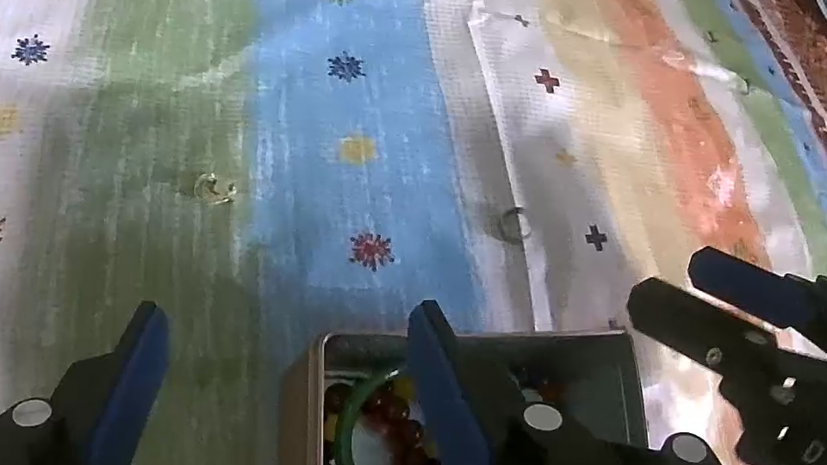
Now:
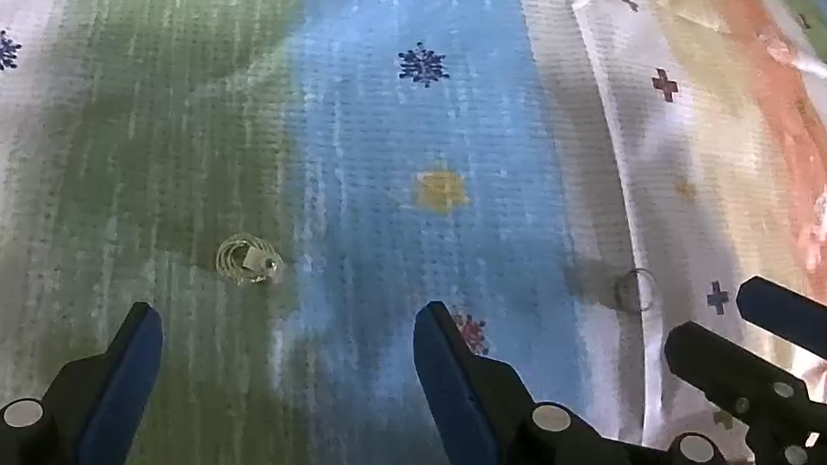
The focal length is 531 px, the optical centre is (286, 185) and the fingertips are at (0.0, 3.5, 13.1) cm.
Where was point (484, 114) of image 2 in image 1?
[392, 99]
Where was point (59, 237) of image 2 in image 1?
[83, 169]
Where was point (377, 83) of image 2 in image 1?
[312, 79]
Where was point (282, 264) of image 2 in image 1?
[241, 193]
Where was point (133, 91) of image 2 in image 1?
[135, 80]
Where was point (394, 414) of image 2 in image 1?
[323, 300]
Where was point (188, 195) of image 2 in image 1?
[174, 148]
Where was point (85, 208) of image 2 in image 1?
[102, 151]
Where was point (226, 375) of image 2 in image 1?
[200, 264]
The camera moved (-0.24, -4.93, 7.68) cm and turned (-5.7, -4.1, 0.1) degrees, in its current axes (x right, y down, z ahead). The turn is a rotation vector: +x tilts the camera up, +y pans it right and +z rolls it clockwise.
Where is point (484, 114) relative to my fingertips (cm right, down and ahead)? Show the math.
Match in image 1: (392, 99)
Lens distortion: small
With the camera's turn undone = (392, 99) rotated by (5.7, 4.1, -0.1) degrees = (435, 41)
Parallax in y = 41 − 114 = -73 px
Pixels from centre = 41 − 185 = -144 px
Depth = (focal length × move down − pixels from centre × move ahead) ÷ parallax = (531 × (-4.93) − (-144) × 7.68) ÷ (-73) = (-2617.83 − (-1105.92)) ÷ (-73) = -1511.91 ÷ (-73) = 20.7 cm
Right of the camera ≈ 8.2 cm
Down from the camera ≈ -2.9 cm
From the fingertips = (right, down, depth) − fingertips = (8.2, -2.9, 20.7) − (0.0, 3.5, 13.1) = (8.2, -6.4, 7.6) cm
Between the fingers? no
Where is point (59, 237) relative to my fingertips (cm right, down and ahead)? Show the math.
Match in image 1: (83, 169)
Lens distortion: small
With the camera's turn undone = (83, 169) rotated by (5.7, 4.1, -0.1) degrees = (124, 117)
Parallax in y = 117 − 237 = -120 px
Pixels from centre = 117 − 185 = -68 px
Depth = (focal length × move down − pixels from centre × move ahead) ÷ parallax = (531 × (-4.93) − (-68) × 7.68) ÷ (-120) = (-2617.83 − (-522.24)) ÷ (-120) = -2095.59 ÷ (-120) = 17.5 cm
Right of the camera ≈ -8.0 cm
Down from the camera ≈ 1.8 cm
From the fingertips = (right, down, depth) − fingertips = (-8.0, 1.8, 17.5) − (0.0, 3.5, 13.1) = (-8.0, -1.7, 4.4) cm
Between the fingers? no
